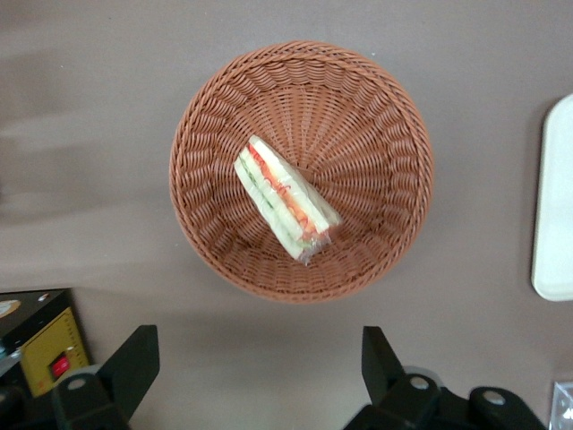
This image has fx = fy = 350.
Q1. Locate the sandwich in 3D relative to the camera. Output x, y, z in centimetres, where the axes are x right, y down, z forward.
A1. (-0.5, -2.1, 34.7)

